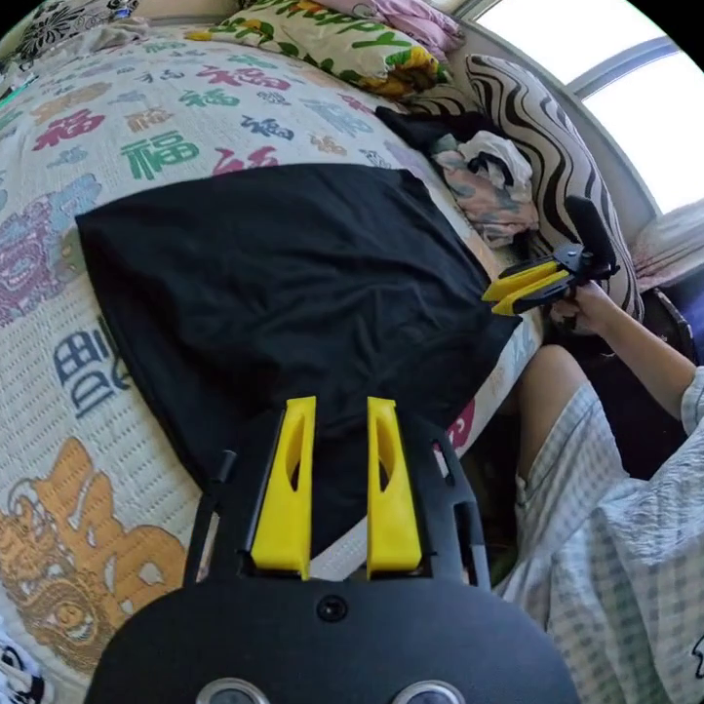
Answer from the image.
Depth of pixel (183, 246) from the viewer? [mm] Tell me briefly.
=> In this image, the depth of pixel (183, 246) is roughly 208 mm.
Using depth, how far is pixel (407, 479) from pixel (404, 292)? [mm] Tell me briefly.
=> Measured in 3D, the distance from pixel (407, 479) to pixel (404, 292) is 280 mm.
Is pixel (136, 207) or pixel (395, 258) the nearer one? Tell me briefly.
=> Of pixel (136, 207) and pixel (395, 258), the shallower in depth is pixel (136, 207).
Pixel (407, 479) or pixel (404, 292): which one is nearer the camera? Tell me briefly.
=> Of pixel (407, 479) and pixel (404, 292), the lower depth value goes to pixel (407, 479).
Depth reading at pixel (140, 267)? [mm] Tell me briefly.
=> From where the picture was taken, pixel (140, 267) is about 179 mm away.
